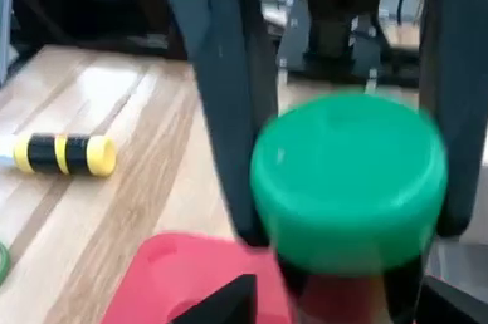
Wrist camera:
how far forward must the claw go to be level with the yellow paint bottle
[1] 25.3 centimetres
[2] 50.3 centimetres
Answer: 1
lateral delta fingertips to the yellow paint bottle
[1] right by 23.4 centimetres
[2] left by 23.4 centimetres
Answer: 2
